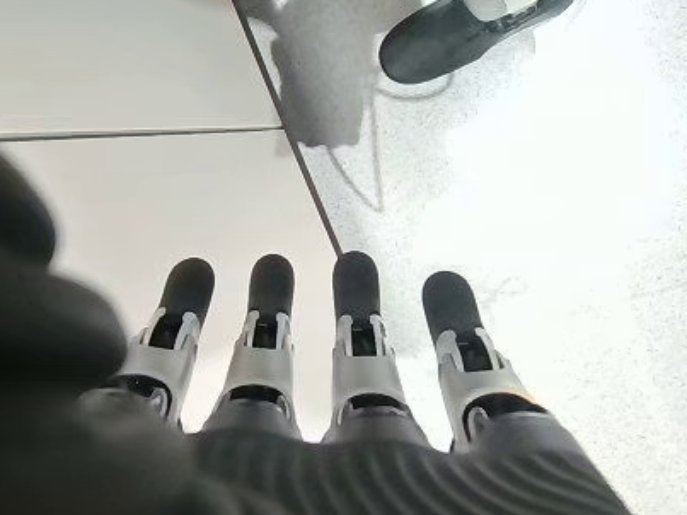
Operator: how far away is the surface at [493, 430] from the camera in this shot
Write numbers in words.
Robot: Three inches
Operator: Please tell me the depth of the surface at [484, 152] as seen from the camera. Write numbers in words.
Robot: Twenty-three inches
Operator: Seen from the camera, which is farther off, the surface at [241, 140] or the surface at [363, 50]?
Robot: The surface at [363, 50]
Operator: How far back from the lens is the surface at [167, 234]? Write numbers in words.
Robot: Eleven inches
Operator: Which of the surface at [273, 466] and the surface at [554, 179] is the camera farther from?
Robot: The surface at [554, 179]
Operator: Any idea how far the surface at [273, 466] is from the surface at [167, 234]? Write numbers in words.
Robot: Nine inches
